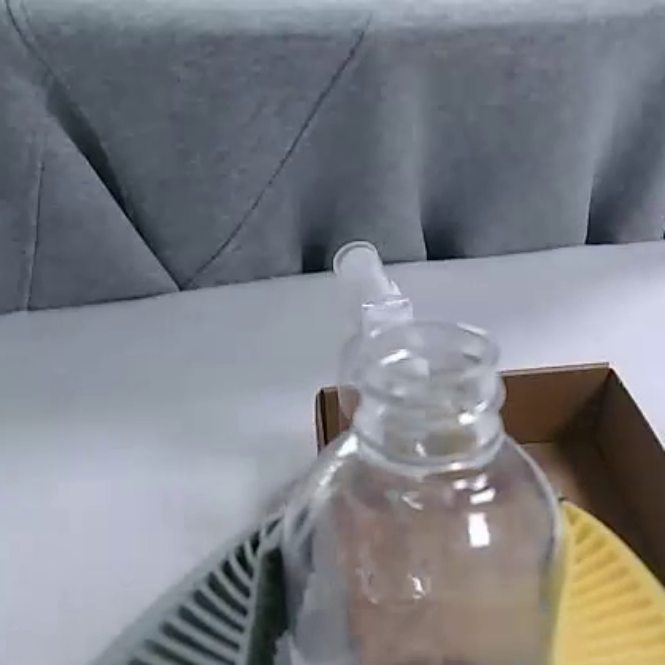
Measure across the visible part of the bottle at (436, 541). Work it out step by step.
True size ≈ 4.1 cm
Opposite edges: (283, 541), (559, 541)
Size in pixels = 559 - 283 = 276 px
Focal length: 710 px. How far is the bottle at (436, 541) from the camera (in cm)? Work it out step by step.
Distance = focal length · true size / size in pixels = 710 · 4.1 / 276 = 10.5 cm
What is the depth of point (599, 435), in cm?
37.4
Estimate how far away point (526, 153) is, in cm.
49.2
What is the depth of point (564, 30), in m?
0.443
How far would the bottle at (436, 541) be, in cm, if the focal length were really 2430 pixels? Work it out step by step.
Distance = focal length · true size / size in pixels = 2430 · 4.1 / 276 = 36.1 cm
